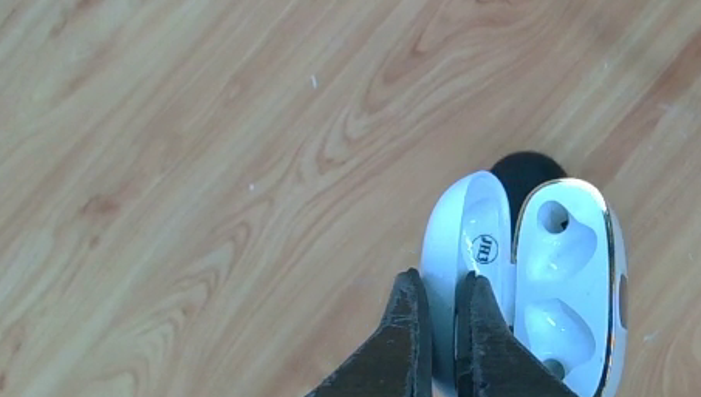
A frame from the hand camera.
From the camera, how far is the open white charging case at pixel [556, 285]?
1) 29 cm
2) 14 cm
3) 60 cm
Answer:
2) 14 cm
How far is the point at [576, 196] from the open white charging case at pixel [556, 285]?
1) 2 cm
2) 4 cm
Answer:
1) 2 cm
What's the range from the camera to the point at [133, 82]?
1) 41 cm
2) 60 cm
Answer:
1) 41 cm
